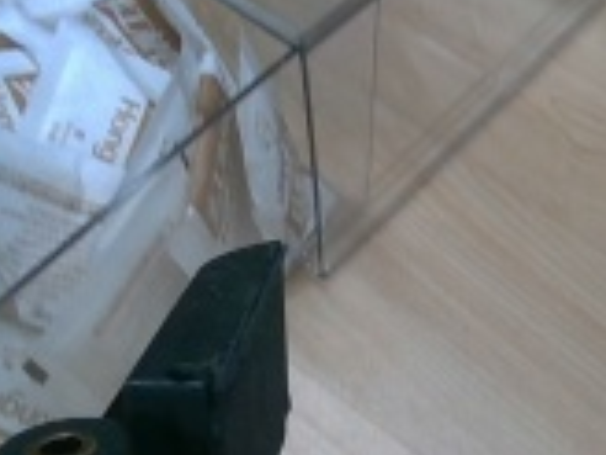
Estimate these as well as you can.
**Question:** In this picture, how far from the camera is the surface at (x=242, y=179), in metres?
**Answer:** 0.235 m

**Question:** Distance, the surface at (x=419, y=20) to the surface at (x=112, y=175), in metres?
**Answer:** 0.096 m

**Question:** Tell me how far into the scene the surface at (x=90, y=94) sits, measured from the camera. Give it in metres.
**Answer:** 0.238 m

